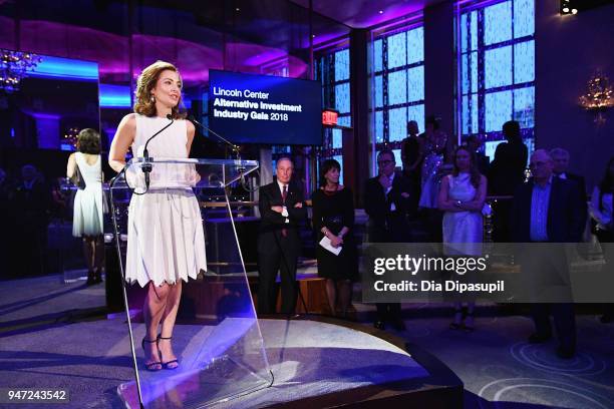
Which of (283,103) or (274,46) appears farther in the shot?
(274,46)

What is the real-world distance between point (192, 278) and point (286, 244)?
1.81m

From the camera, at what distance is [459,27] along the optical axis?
9891mm

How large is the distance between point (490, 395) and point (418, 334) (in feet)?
3.86

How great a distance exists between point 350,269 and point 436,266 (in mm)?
1506

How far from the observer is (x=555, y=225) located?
311 centimetres

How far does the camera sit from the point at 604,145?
7805 mm

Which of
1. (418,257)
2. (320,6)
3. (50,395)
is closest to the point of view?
(50,395)

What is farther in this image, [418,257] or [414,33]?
[414,33]

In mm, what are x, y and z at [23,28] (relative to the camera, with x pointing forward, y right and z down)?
(6336, -3884, -2413)

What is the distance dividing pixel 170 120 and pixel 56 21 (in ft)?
20.9

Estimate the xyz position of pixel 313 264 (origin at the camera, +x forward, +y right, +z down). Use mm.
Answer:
(5996, 85, 774)

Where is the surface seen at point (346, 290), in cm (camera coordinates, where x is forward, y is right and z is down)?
(378, 32, 70)

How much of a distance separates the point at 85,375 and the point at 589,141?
8.58 m

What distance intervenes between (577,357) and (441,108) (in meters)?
7.68

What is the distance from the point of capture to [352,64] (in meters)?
12.0

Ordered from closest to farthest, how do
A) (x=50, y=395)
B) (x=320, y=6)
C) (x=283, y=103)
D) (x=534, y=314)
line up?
(x=50, y=395)
(x=534, y=314)
(x=283, y=103)
(x=320, y=6)

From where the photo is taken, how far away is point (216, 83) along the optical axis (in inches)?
250

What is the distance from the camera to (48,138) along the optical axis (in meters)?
5.32

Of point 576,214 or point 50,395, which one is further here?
point 576,214

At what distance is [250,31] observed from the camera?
10281mm

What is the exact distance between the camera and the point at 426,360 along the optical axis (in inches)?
81.9

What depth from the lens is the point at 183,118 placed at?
182 centimetres
